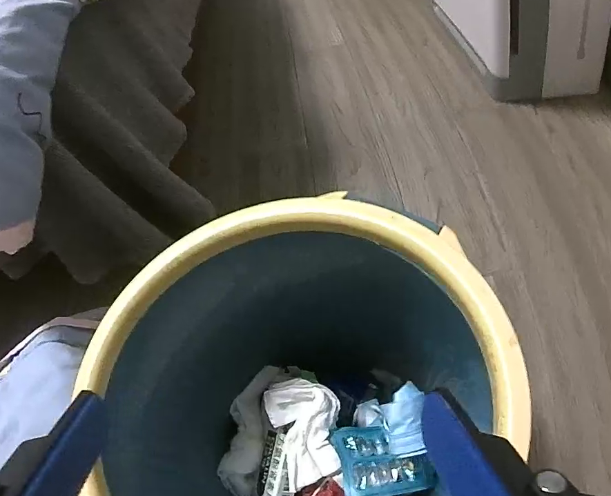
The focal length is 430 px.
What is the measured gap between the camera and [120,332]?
0.830 ft

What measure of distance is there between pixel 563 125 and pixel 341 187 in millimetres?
401

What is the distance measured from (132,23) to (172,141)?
182 mm

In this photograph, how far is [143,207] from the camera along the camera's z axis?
45.7 cm

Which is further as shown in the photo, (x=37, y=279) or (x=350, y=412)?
(x=37, y=279)

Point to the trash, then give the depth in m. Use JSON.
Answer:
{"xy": [304, 440], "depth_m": 0.323}

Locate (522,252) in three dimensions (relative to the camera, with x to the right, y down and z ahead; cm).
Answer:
(28.2, 0.0, 50.0)

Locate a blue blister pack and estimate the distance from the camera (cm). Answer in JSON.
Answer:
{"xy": [379, 464], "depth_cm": 31.7}

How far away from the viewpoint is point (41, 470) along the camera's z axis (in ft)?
0.216

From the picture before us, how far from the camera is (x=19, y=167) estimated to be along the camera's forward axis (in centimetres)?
24.8

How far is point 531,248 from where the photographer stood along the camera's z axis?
50.0cm

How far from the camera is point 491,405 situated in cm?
18.7

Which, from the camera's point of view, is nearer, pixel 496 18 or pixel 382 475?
pixel 382 475

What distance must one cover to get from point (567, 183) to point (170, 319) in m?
0.567

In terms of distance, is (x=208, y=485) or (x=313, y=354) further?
(x=313, y=354)

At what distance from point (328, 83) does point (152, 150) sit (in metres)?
0.411

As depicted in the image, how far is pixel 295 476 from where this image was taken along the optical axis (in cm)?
31.0

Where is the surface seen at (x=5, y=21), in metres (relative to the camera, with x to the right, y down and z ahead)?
(-0.212, -0.175, 0.221)

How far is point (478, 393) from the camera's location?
0.212 meters

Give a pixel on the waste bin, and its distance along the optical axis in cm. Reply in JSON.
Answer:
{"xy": [510, 384], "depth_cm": 17.7}
